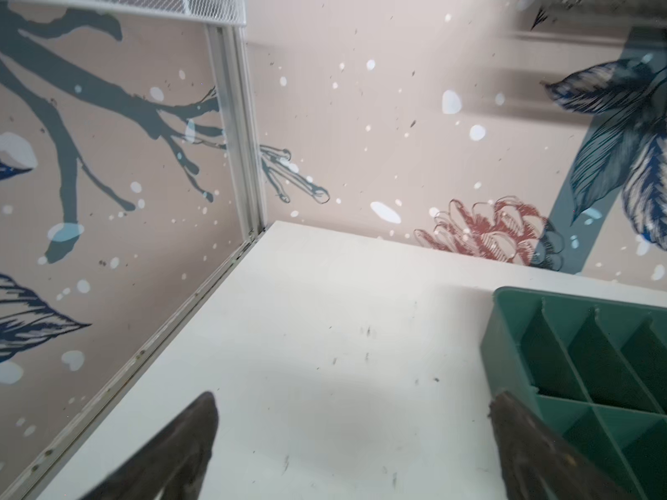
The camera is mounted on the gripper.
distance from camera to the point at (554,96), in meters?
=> Roughly 0.374 meters from the viewpoint.
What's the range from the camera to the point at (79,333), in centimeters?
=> About 33.2 centimeters from the camera.
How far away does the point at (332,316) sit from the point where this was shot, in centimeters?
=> I'd estimate 39.7 centimeters.
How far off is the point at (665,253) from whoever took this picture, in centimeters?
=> It's 43.0 centimeters away.
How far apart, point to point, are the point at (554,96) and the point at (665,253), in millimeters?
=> Close to 324 millimeters.
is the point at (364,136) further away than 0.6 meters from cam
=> no
